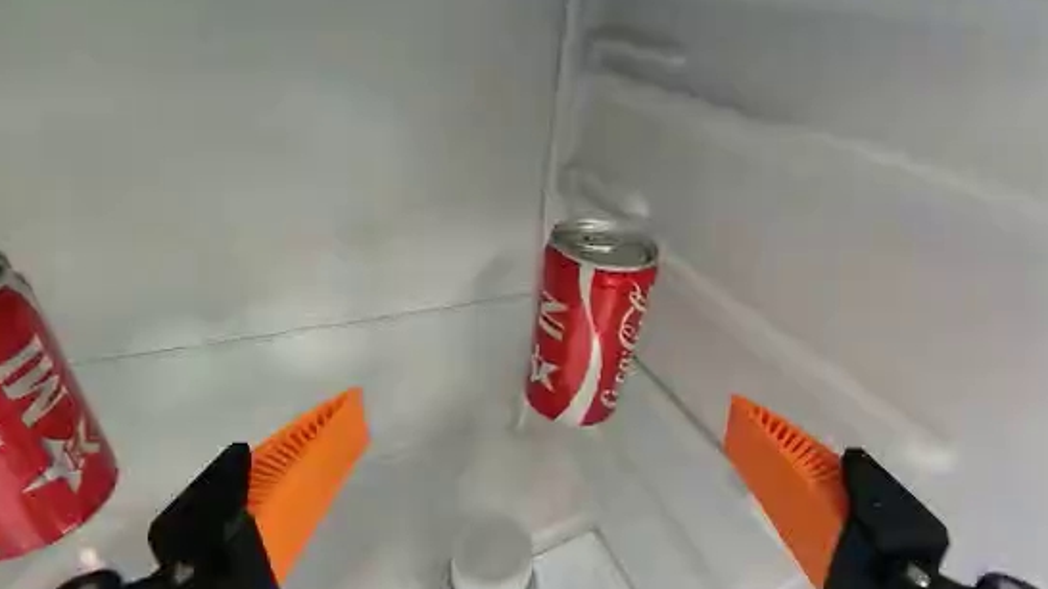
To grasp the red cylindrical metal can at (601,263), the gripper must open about 5.1 cm.
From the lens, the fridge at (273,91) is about 23.5 cm away.
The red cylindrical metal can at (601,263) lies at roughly 20.5 cm from the camera.
